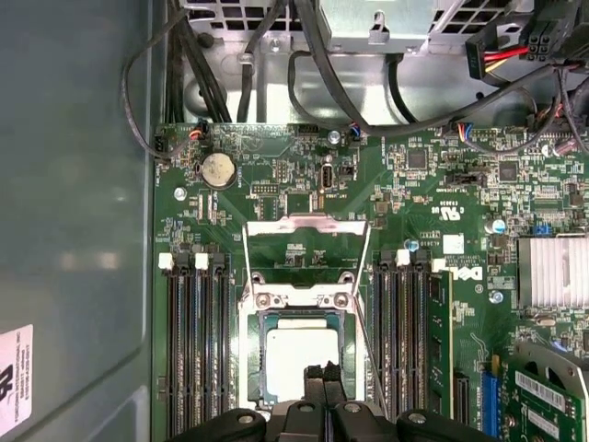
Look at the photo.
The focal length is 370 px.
Query: Guess how far the surface at <109, 191> is from the lens.
Result: approx. 0.173 m
Query: Give the 3D distance separating the surface at <109, 191> and the surface at <241, 335>.
Result: approx. 0.110 m
Query: What's the z-distance of the surface at <408, 354> from the camera?
Result: approx. 0.219 m
Query: Which is closer to where the photo was taken from, the surface at <241, 335> or the surface at <65, 416>?
Result: the surface at <65, 416>
Query: Please identify which of the surface at <125, 252> and the surface at <281, 145> is nearest the camera.
Result: the surface at <125, 252>
Query: What's the camera's distance to the surface at <225, 54>?
Result: approx. 0.244 m
Query: Please compute the straight-line distance between the surface at <225, 54> and the surface at <65, 416>.
Result: approx. 0.220 m
